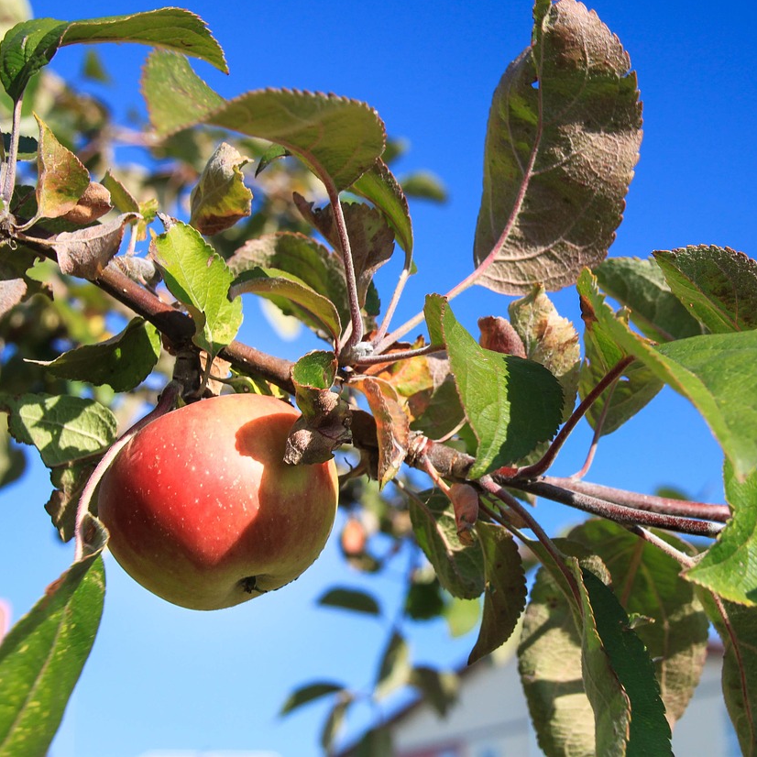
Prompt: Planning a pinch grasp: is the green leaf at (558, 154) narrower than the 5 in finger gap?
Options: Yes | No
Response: Yes

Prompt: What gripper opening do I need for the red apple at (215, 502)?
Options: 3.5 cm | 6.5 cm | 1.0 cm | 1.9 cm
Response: 6.5 cm

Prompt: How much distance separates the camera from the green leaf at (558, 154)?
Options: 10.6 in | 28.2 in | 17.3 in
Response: 17.3 in

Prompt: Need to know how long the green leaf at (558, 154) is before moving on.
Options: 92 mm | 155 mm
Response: 92 mm

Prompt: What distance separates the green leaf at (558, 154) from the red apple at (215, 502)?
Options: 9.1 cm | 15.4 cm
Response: 15.4 cm

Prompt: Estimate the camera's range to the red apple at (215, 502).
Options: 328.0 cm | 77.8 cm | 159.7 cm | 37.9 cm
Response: 37.9 cm

